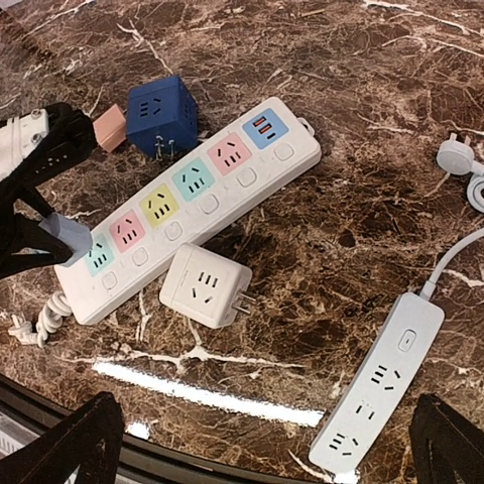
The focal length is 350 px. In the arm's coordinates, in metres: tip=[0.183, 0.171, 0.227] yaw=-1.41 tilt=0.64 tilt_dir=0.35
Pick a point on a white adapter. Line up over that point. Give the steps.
White adapter: at (206, 284)
Where the gripper would land: (302, 342)
Gap right in the picture ≈ -0.074 m
Gap up in the picture ≈ 0.050 m
Picture right, in the arm's axes = (cos(yaw), sin(yaw)) = (cos(-1.41), sin(-1.41)) = (0.160, -0.987)
Picture up, in the arm's axes = (-sin(yaw), cos(yaw)) = (0.987, 0.160)
Move = gap right × picture right + gap up × picture up = -0.074 × (0.160, -0.987) + 0.050 × (0.987, 0.160) = (0.038, 0.081) m
Goal = tip + move = (0.183, 0.171) + (0.038, 0.081) = (0.221, 0.252) m
Distance to move = √(0.038² + 0.081²) = 0.089 m
Lined up already (within 0.02 m)? 0.089 ≥ 0.02, so no
